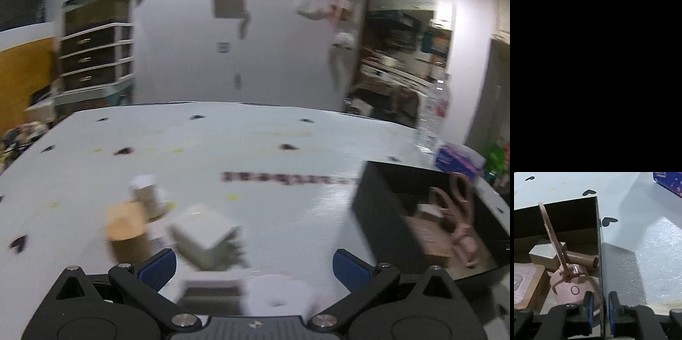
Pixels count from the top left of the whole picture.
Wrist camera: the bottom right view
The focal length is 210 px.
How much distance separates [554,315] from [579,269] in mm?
123

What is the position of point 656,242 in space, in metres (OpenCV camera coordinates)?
(0.075, -0.017, 0.263)

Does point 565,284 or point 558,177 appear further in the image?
point 558,177

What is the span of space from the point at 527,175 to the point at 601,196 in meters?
0.288

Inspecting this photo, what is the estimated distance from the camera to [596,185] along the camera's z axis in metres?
0.414

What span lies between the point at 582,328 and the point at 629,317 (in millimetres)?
21

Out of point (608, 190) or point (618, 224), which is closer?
point (618, 224)

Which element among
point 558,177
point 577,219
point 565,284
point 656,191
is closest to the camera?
point 565,284

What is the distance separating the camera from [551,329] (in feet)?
0.241

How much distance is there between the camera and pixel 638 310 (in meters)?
0.090

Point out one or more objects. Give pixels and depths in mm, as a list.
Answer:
- pink round gadget (574, 287): 195 mm

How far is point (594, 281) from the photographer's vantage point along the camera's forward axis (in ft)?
0.732

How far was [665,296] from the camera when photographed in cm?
20.1

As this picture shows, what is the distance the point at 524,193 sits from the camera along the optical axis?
444 millimetres

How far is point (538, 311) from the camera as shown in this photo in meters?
0.208

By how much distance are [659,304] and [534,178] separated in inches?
18.12

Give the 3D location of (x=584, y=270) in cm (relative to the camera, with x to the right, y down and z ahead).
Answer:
(-1.3, 1.4, 21.1)

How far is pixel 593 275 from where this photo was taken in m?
0.232
